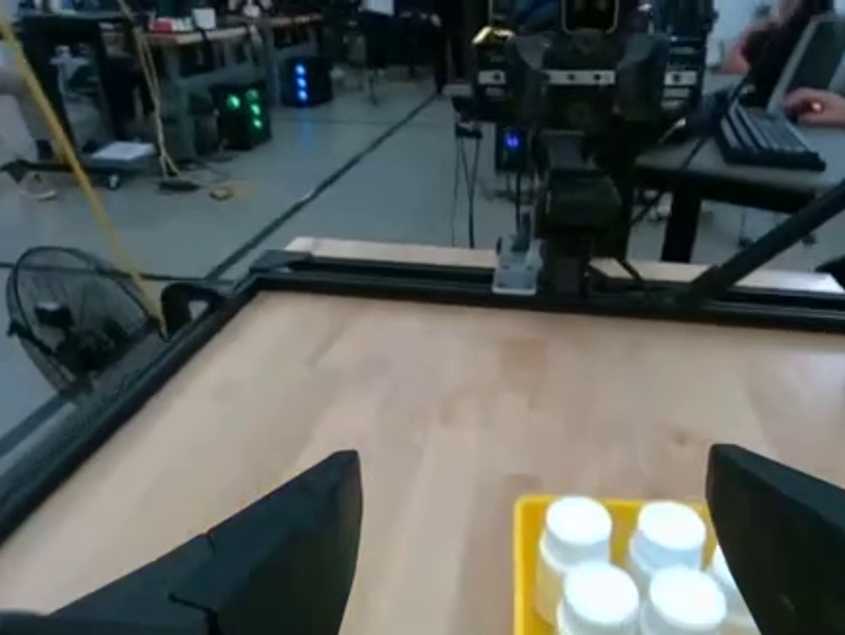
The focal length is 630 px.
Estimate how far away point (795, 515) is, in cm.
8.0
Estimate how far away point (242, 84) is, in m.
4.206
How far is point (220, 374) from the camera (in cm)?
60.4
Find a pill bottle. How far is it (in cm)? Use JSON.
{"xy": [598, 606], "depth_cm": 30.2}
